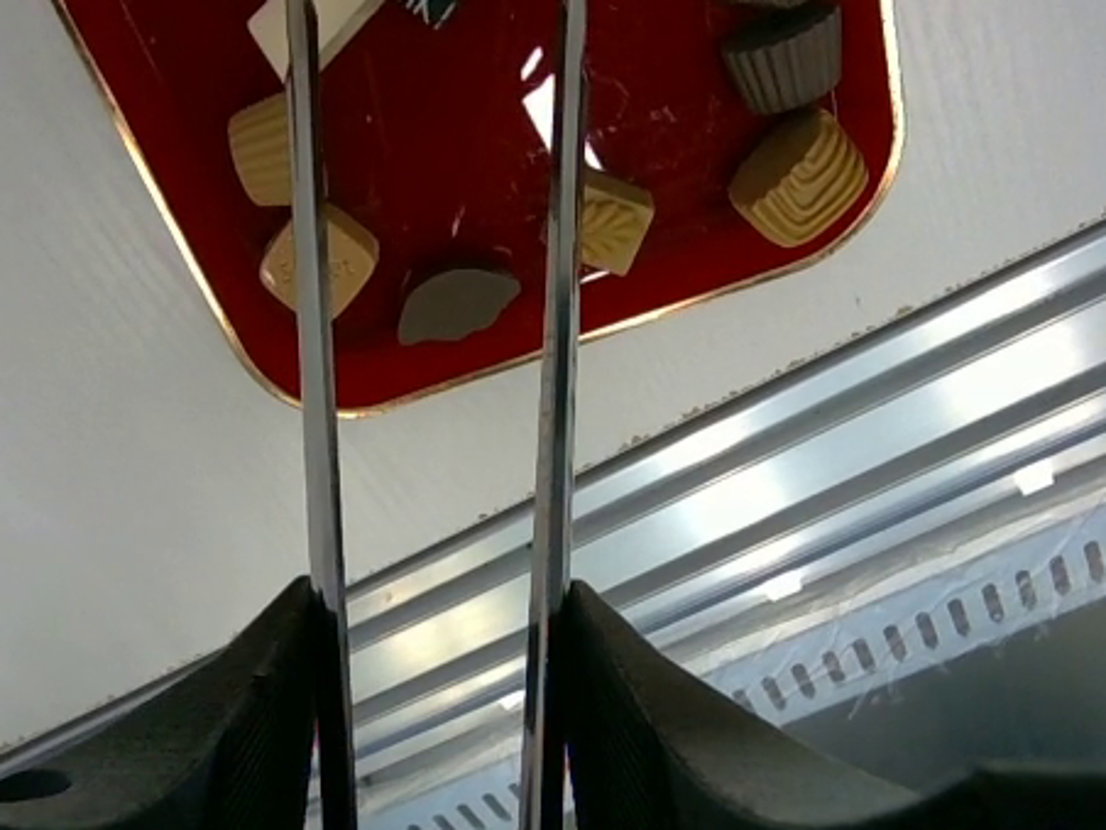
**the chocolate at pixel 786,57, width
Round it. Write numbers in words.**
two centimetres

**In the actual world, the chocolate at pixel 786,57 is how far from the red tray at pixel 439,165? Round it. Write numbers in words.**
eight centimetres

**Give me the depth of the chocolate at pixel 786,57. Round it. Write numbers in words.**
twenty-one centimetres

